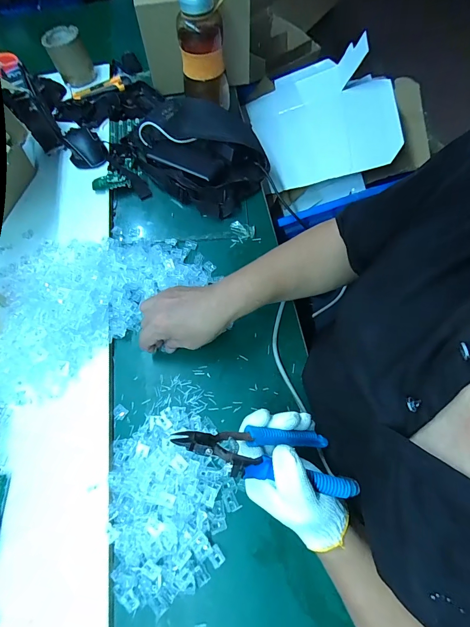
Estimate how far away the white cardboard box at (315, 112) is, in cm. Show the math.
Edge pixels: (260, 143), (394, 89)
Actual size ≈ 35.9 cm
Apparent size = √((394 - 260)² + (143 - 89)²) = 144 px
Focal length ≈ 320 px
Depth = focal length · actual size / apparent size = 320 · 35.9 / 144 = 79.8 cm
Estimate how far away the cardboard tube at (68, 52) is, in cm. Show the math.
Edge pixels: (55, 26), (81, 87)
Actual size ≈ 15.1 cm
Apparent size = √((81 - 55)² + (87 - 26)²) = 66 px
Depth = focal length · actual size / apparent size = 320 · 15.1 / 66 = 73.2 cm
